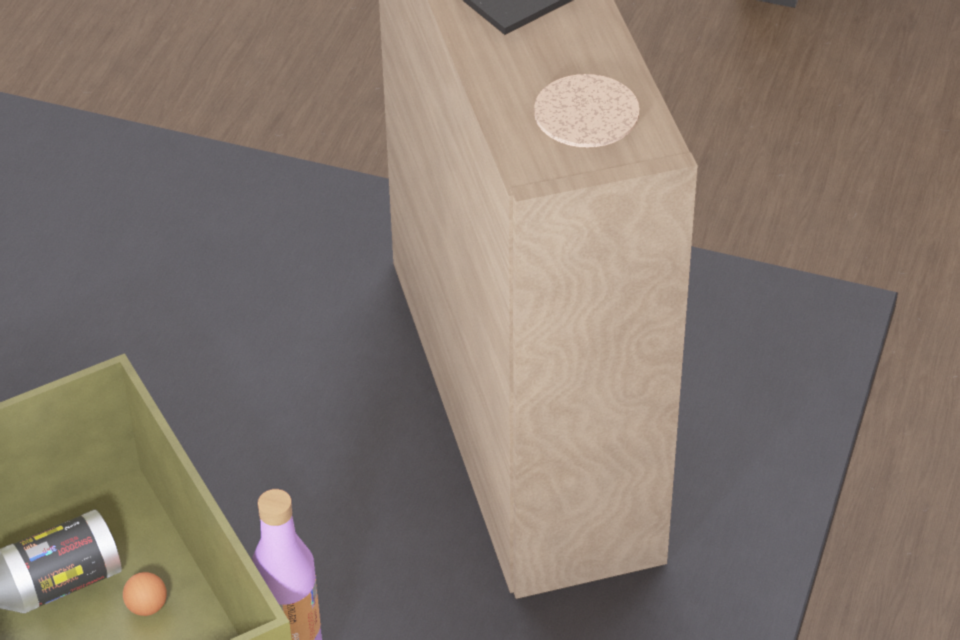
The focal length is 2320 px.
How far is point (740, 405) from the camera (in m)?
2.50
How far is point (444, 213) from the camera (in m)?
2.25
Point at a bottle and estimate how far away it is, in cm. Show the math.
Pixel: (287, 566)
Opposite edges: (262, 577), (312, 558)
Apparent span = √((312 − 262)² + (577 − 558)²) = 53 px
Physical span ≈ 5.0 cm
Distance from the camera = focal length × physical span ÷ apparent span = 2320 × 5.0 ÷ 53 = 218.9 cm
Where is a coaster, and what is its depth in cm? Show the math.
Pixel: (586, 110)
Opposite edges: (534, 110), (638, 110)
Apparent span = 638 − 534 = 104 px
Physical span ≈ 9.0 cm
Distance from the camera = focal length × physical span ÷ apparent span = 2320 × 9.0 ÷ 104 = 200.8 cm
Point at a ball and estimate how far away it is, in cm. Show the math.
Pixel: (144, 594)
Opposite edges: (125, 603), (163, 584)
Apparent span = √((163 − 125)² + (603 − 584)²) = 42 px
Physical span ≈ 4.1 cm
Distance from the camera = focal length × physical span ÷ apparent span = 2320 × 4.1 ÷ 42 = 226.5 cm
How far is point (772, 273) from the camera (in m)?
2.64
